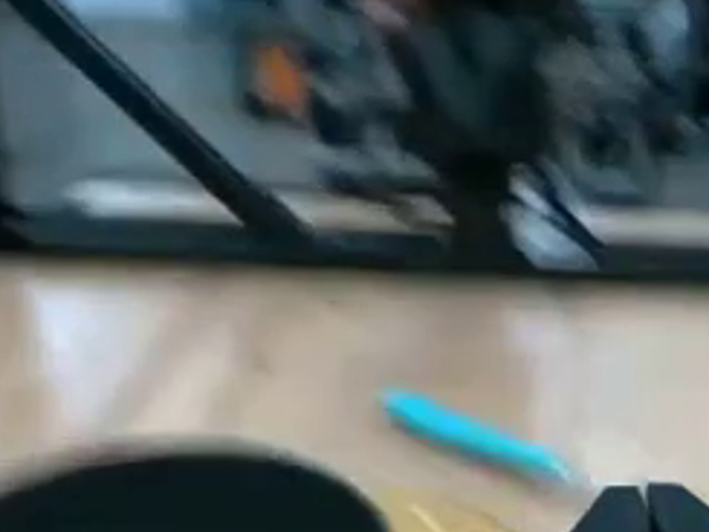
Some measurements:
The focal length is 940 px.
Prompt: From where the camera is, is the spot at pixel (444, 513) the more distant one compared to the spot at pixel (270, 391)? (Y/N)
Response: N

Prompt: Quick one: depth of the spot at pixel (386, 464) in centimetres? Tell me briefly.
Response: Estimated at 46.9 centimeters.

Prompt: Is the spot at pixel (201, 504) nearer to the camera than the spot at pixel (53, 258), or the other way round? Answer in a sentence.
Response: The spot at pixel (201, 504) is the nearer one.

